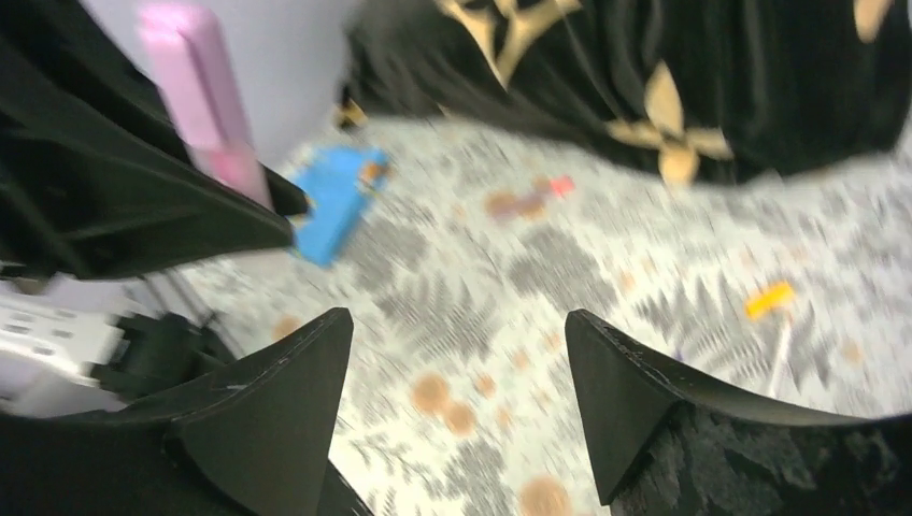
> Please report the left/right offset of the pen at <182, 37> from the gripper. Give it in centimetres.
left 8.2 centimetres
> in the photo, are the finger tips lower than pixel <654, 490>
no
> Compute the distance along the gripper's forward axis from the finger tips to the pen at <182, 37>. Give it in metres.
0.058 metres
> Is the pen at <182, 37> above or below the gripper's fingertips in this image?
above
